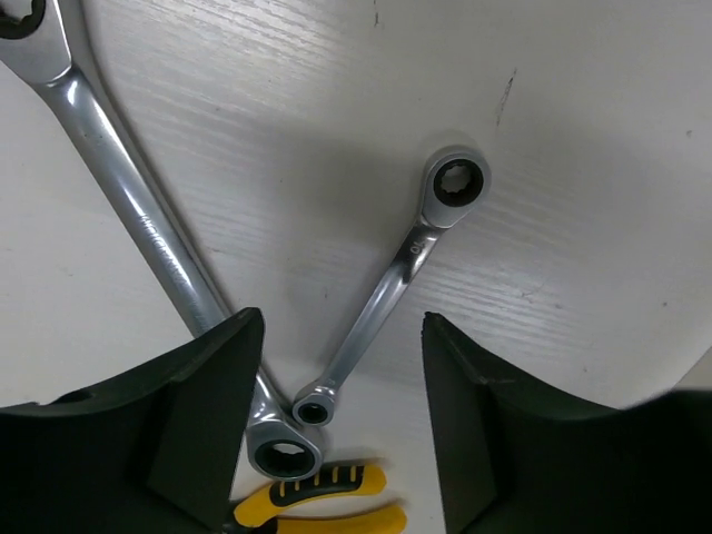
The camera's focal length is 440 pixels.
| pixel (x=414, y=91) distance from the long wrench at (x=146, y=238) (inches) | 4.1 |
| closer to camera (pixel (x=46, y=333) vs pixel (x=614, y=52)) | pixel (x=614, y=52) |
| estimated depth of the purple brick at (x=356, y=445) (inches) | not found |
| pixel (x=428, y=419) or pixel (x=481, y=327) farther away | pixel (x=428, y=419) |
